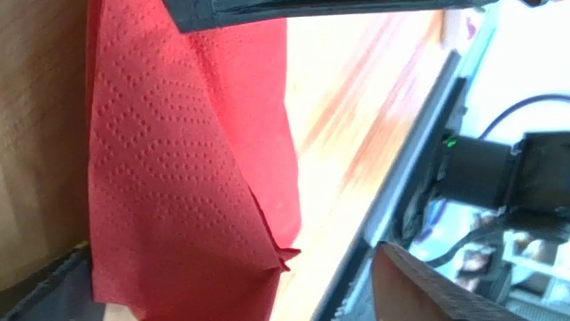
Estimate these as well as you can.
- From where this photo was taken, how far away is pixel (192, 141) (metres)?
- Somewhere near 0.13 metres.
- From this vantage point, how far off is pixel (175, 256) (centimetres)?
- 14 centimetres or so.
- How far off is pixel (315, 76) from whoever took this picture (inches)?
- I'd say 10 inches.
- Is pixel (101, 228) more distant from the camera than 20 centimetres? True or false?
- False.
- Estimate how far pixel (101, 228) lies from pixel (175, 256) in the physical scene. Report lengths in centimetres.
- Approximately 2 centimetres.
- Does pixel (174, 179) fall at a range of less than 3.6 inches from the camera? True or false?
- False.
